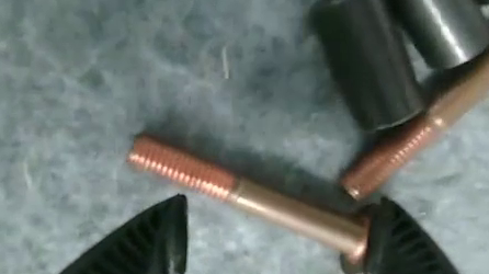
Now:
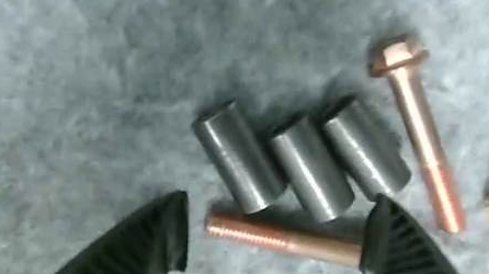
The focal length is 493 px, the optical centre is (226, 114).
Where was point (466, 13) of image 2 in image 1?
out of view
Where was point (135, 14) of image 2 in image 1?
out of view
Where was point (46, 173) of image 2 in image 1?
out of view
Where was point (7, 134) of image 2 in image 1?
out of view
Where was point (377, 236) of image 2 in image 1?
on the gripper
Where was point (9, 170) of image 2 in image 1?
out of view
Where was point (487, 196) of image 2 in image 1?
out of view
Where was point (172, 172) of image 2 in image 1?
out of view
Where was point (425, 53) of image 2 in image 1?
out of view
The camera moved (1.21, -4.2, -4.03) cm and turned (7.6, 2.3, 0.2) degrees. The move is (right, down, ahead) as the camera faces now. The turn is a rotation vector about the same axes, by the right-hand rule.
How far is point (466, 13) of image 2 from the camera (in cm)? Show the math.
In image 1: out of view, so can't triangulate
Depth ≈ 18.5 cm
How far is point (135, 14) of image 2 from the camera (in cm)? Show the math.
In image 1: out of view, so can't triangulate
Depth ≈ 16.1 cm
